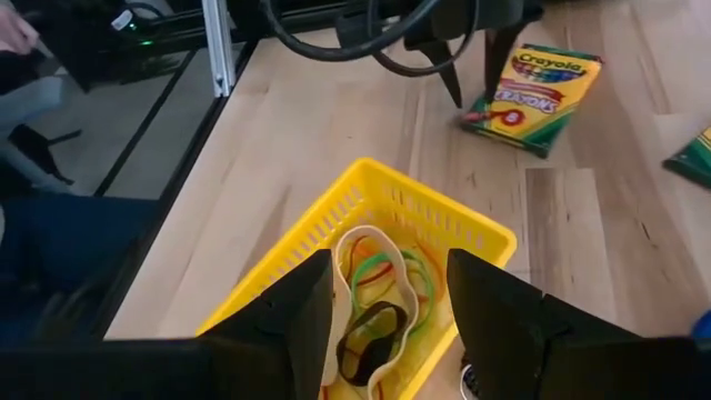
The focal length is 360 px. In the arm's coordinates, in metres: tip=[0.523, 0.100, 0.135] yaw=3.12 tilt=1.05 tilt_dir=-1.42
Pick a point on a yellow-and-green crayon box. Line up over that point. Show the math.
Yellow-and-green crayon box: pixel (549, 76)
Going straight down, the gripper lands at: (447, 366)
Offset right in the image ~ 0.116 m
Offset up in the image ~ 0.212 m
Image right, in the arm's axes = (cos(yaw), sin(yaw)) = (cos(3.12), sin(3.12)) = (-1.000, 0.022)
Image up, in the arm's axes = (-sin(yaw), cos(yaw)) = (-0.022, -1.000)
Move = offset right * image right + offset up * image up = 0.116 * (-1.000, 0.022) + 0.212 * (-0.022, -1.000) = (-0.121, -0.209) m
New position = tip + move = (0.523, 0.100) + (-0.121, -0.209) = (0.402, -0.109) m
Distance to move = sqrt((-0.121)**2 + (-0.209)**2) = 0.241 m
Lined up already (within 0.02 m)? 0.241 >= 0.02, so no
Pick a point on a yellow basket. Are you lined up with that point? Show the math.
Yellow basket: pixel (373, 196)
Going straight down, the gripper lands at: (447, 366)
Offset right in the image ~ -0.031 m
Offset up in the image ~ 0.102 m
Image right, in the arm's axes = (cos(yaw), sin(yaw)) = (cos(3.12), sin(3.12)) = (-1.000, 0.022)
Image up, in the arm's axes = (-sin(yaw), cos(yaw)) = (-0.022, -1.000)
Move = offset right * image right + offset up * image up = -0.031 * (-1.000, 0.022) + 0.102 * (-0.022, -1.000) = (0.029, -0.103) m
New position = tip + move = (0.523, 0.100) + (0.029, -0.103) = (0.552, -0.003) m
Distance to move = sqrt(0.029**2 + (-0.103)**2) = 0.107 m
Lined up (within 0.02 m)? 0.107 >= 0.02, so no
